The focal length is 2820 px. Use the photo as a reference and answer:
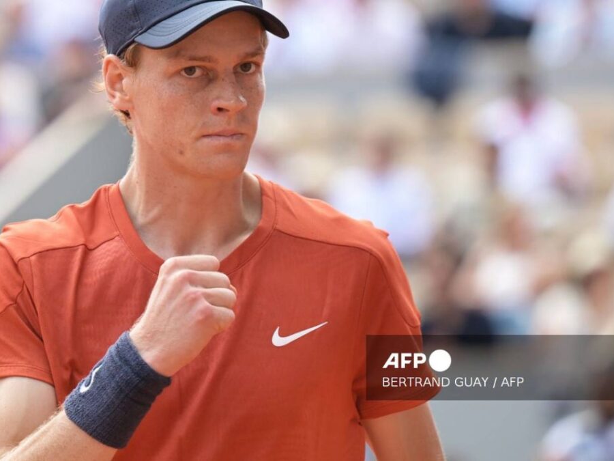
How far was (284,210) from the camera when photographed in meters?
5.87

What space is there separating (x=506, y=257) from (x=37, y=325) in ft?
37.7

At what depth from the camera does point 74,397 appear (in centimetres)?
516

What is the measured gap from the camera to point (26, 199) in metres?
20.6

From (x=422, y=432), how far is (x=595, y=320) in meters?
10.7

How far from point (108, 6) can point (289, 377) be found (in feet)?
2.77

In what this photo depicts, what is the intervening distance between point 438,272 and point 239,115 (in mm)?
11488

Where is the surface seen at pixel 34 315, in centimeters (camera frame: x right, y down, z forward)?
(-53, 17, 549)

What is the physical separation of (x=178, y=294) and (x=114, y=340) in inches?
17.1

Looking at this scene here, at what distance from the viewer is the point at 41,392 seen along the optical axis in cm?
538

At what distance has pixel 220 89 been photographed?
5.45 m

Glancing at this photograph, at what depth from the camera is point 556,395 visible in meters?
14.6

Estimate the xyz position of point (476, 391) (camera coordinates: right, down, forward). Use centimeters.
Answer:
(67, 64, 1121)

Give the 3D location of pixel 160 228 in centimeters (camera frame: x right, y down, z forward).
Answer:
(-30, 0, 583)

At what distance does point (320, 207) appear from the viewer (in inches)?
236

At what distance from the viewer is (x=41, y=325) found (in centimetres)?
544

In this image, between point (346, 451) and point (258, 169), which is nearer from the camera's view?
point (346, 451)

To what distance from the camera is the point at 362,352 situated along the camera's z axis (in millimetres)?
5671

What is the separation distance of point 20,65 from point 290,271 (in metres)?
17.2

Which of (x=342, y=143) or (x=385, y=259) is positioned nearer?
(x=385, y=259)

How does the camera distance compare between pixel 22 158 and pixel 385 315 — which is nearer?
pixel 385 315
